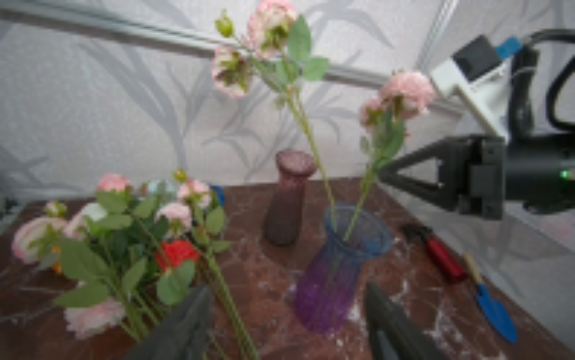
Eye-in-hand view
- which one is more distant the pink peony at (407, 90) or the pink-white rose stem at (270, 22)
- The pink peony.
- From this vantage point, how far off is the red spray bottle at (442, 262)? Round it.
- 55 cm.
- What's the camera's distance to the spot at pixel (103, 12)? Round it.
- 39 cm.
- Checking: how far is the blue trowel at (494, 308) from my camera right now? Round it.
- 49 cm.
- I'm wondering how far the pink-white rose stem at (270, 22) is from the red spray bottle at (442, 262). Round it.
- 67 cm.
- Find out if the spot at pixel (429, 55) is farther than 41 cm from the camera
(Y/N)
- Y.
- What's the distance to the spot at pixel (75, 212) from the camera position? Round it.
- 49 cm.
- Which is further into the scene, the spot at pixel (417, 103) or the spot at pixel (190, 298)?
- The spot at pixel (417, 103).
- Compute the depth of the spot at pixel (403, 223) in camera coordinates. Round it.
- 71 cm.
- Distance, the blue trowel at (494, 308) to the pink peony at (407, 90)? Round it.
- 57 cm.
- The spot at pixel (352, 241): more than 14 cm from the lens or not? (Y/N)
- Y.
